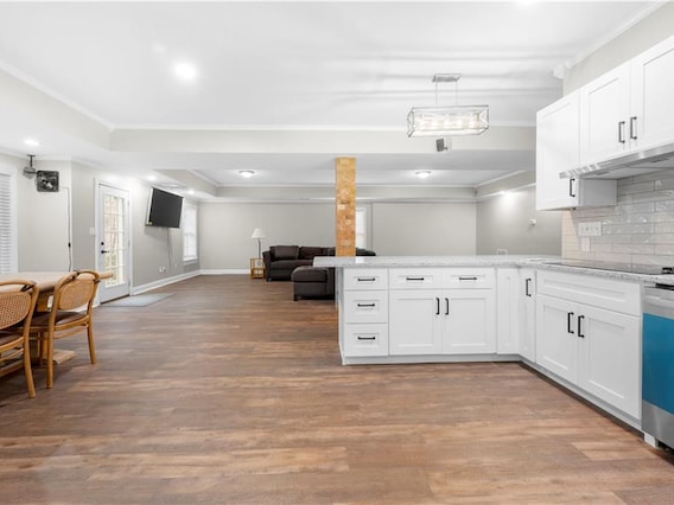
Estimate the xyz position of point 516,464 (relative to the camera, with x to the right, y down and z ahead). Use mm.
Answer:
(860, 1016, 1713)

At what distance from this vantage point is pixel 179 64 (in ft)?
10.0

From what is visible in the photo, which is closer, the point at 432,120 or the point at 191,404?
the point at 191,404

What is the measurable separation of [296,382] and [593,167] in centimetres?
251

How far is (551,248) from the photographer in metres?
7.24

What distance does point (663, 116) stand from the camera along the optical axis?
2064mm

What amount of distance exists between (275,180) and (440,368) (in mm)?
7226

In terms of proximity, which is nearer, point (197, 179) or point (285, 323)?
point (285, 323)

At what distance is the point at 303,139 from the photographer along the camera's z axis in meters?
4.83

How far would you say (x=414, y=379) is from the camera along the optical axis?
270 centimetres

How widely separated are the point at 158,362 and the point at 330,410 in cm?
176

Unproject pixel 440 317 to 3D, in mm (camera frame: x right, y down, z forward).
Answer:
(872, 545, 2995)

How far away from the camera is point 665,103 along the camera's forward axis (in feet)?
6.74

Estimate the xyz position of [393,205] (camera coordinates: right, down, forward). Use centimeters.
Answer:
(167, -140, 1055)

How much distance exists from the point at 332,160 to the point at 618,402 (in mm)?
4437

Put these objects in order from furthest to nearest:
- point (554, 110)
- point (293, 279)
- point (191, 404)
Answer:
point (293, 279) > point (554, 110) > point (191, 404)

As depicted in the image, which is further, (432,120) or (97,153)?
(97,153)

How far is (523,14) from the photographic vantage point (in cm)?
247

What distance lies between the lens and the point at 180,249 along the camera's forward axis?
9044 millimetres

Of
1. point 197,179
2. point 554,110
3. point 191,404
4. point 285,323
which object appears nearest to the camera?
point 191,404

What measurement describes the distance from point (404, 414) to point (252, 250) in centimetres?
878

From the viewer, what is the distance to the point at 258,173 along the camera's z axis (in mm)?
8114

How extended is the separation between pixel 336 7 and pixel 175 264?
25.4 feet
